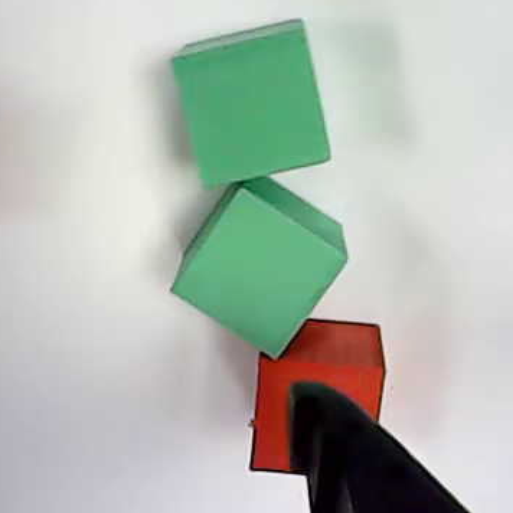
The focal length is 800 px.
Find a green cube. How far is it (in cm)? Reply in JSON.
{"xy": [267, 254], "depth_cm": 13.2}
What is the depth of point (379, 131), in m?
0.143
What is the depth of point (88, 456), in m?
0.163
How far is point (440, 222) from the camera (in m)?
0.146
